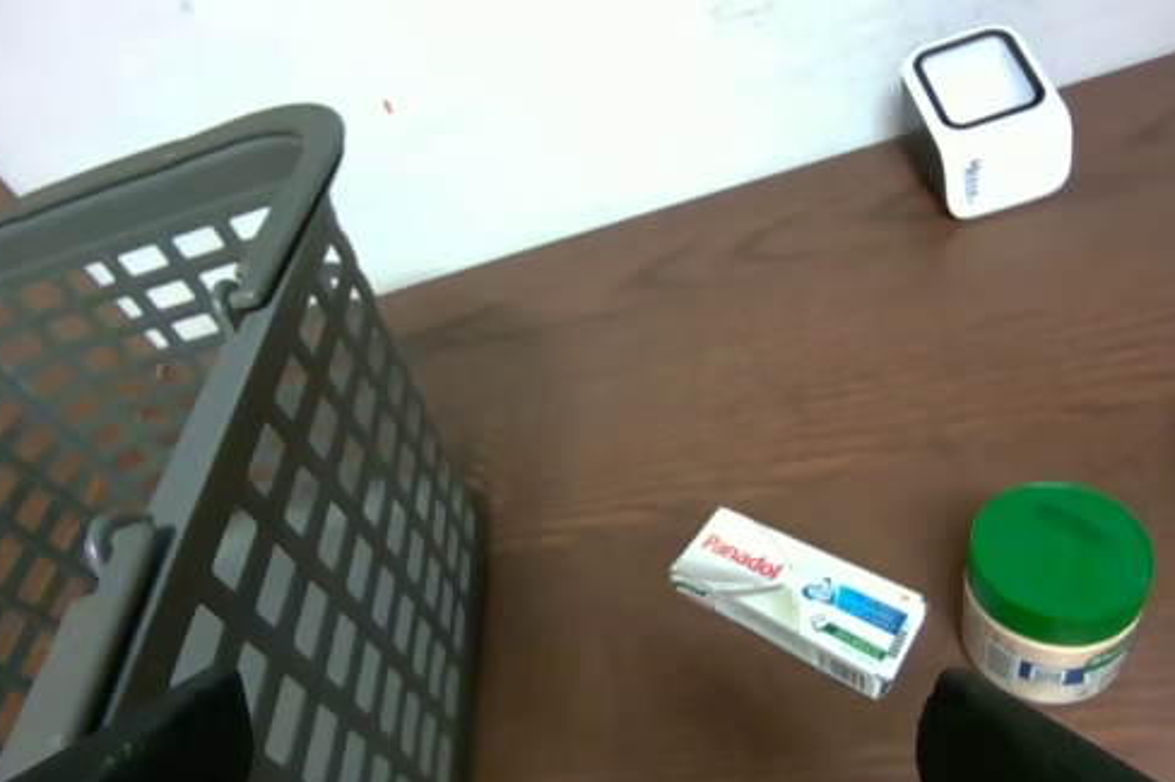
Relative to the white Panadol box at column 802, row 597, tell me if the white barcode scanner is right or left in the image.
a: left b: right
b

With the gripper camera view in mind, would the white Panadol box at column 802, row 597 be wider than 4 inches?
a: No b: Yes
a

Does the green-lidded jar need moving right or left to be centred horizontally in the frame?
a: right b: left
b

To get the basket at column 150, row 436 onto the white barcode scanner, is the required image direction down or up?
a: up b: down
a

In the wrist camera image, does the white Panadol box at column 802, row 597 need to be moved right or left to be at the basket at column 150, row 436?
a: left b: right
a

